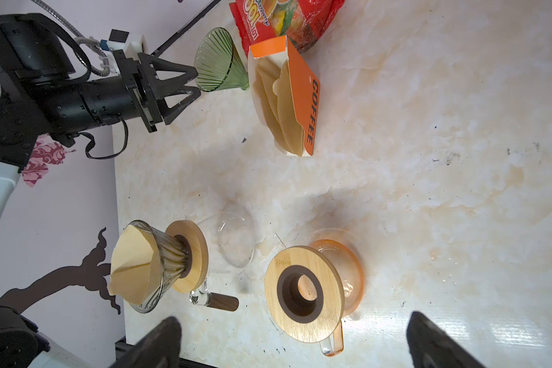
To crop the tan paper coffee filter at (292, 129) out of the photo while keeping the wooden disc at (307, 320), which edge should you trim from: top or bottom?
A. top B. bottom
Answer: A. top
Counting pixel rows from the top of the image, which of the tan paper coffee filter or the wooden disc has the lower row index?
A. the wooden disc B. the tan paper coffee filter
Answer: B. the tan paper coffee filter
